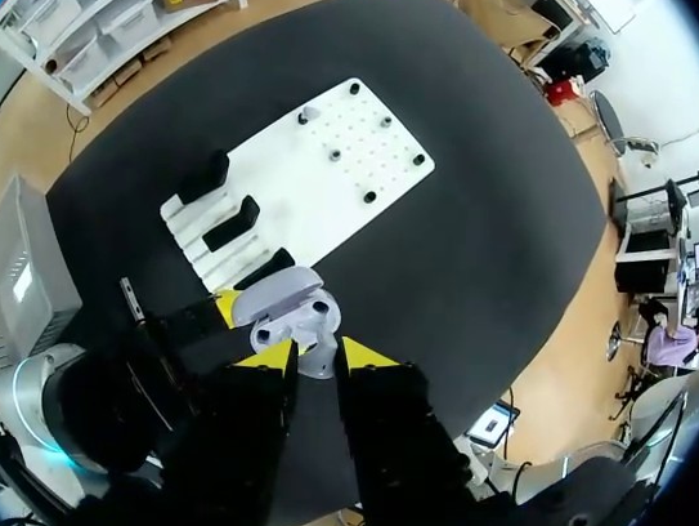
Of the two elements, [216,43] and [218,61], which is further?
[216,43]

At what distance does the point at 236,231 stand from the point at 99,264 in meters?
0.21

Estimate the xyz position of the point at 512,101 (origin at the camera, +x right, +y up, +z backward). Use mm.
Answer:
(296, 273, -351)

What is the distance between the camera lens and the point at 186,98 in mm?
265

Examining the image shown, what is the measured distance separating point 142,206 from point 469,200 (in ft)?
1.35

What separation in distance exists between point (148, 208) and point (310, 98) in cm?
24.3

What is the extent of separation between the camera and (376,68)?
0.31m

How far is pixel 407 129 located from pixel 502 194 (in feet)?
0.53

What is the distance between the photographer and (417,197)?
310mm

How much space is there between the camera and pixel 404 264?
305 mm

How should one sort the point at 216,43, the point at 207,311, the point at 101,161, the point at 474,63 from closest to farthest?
1. the point at 207,311
2. the point at 101,161
3. the point at 474,63
4. the point at 216,43

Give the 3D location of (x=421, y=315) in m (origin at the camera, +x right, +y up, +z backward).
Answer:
(0.085, -0.061, -0.308)

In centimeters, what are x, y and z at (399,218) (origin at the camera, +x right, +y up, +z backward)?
(5.8, 5.0, -30.5)

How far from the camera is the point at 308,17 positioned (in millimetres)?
293

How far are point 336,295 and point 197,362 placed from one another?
7.08 inches

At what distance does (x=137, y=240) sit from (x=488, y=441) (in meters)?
1.20

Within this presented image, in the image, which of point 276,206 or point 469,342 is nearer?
point 276,206

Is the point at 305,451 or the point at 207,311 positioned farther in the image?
the point at 305,451

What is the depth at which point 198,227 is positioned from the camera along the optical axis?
0.856 ft

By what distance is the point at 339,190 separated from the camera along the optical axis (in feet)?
0.95

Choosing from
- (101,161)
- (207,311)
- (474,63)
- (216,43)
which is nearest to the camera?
(207,311)

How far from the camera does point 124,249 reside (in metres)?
0.25

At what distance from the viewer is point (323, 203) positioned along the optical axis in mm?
285
